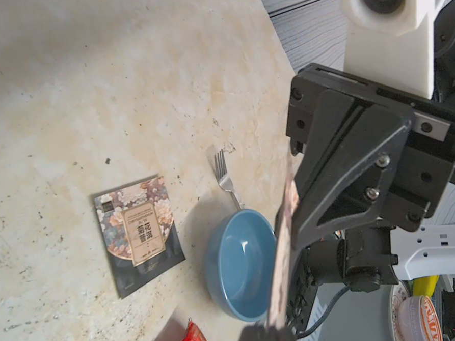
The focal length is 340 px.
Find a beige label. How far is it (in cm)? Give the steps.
Position in the image: (144, 234)
Edge pixels: (135, 206), (150, 258)
Apparent size = sqrt((150 - 135)^2 + (258 - 206)^2) = 54 px
Physical size ≈ 4.9 cm
Depth = focal length * physical size / apparent size = 340 * 4.9 / 54 = 30.9 cm
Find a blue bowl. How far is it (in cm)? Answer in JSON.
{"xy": [240, 260], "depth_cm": 41.3}
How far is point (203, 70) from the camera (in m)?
0.458
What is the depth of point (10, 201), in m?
0.251
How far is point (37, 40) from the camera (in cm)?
29.1
